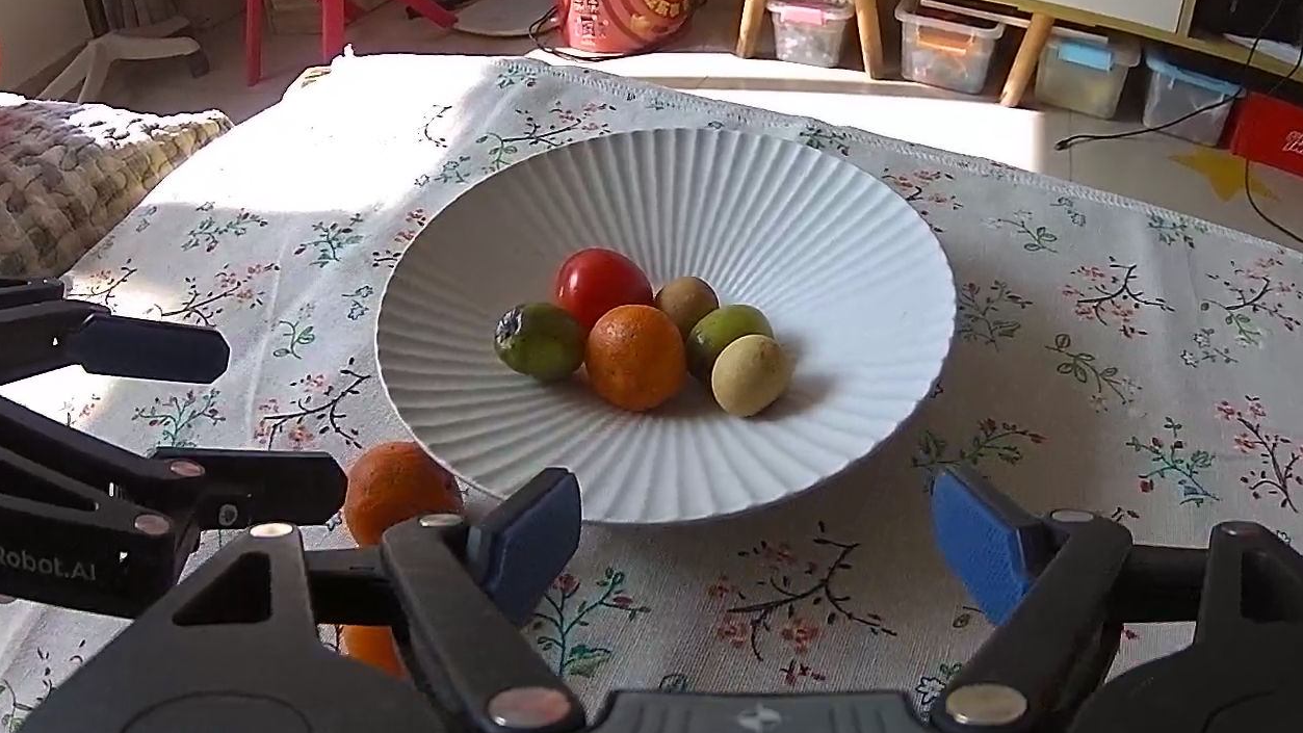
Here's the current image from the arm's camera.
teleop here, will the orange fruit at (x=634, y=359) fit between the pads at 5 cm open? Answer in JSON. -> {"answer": true}
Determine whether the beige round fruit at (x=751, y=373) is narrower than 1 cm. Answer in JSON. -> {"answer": false}
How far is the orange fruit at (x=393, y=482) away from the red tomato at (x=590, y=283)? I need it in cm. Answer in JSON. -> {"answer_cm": 10.7}
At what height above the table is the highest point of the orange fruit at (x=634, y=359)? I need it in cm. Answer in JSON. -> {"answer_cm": 4.0}
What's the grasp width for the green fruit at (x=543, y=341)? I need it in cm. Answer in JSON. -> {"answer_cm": 3.1}
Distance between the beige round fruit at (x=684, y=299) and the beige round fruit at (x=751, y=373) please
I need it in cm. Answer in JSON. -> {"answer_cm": 5.2}
